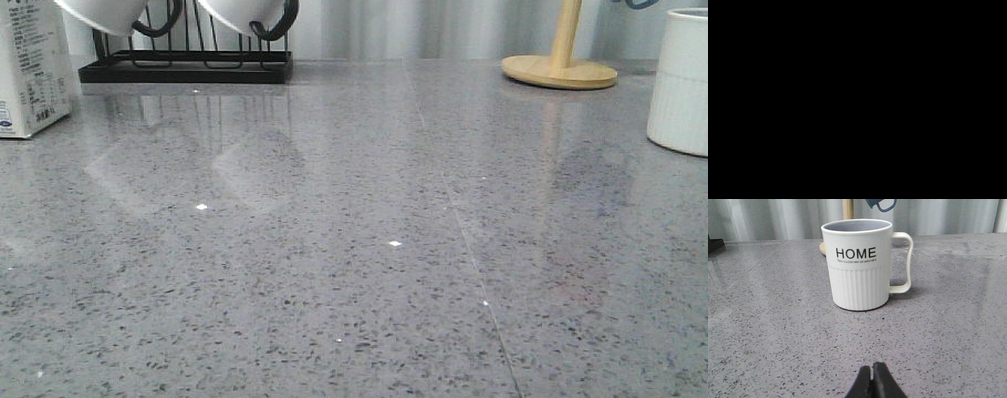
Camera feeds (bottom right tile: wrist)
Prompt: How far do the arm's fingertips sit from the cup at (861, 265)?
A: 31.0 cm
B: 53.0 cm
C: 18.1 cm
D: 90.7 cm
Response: C

